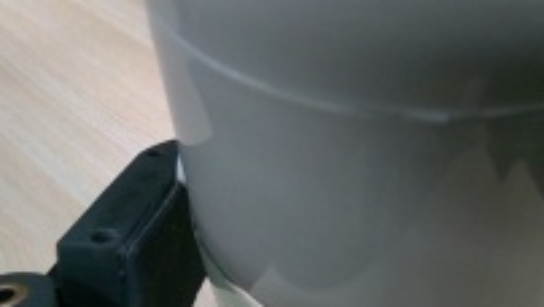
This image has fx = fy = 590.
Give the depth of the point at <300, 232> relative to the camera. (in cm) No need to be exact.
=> ~6cm
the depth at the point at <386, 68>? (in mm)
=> ~48mm
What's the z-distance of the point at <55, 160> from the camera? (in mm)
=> ~261mm
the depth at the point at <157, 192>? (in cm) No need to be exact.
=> ~8cm
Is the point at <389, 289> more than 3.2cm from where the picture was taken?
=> yes
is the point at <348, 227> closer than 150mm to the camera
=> yes
